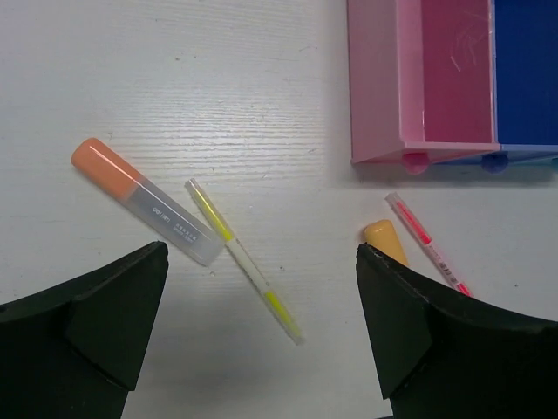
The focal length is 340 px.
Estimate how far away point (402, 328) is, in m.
0.097
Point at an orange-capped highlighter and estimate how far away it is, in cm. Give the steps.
Location: (101, 165)
Edge pixels: (78, 146), (216, 256)
Span in pixels = √((216 − 78)² + (256 − 146)²) = 176 px
Real span ≈ 12.1 cm
Distance = focal length × real span ÷ span in pixels = 340 × 12.1 ÷ 176 = 23.4 cm
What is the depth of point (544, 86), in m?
0.263
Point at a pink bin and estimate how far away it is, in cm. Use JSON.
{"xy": [421, 52], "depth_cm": 29.4}
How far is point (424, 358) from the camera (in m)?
0.083
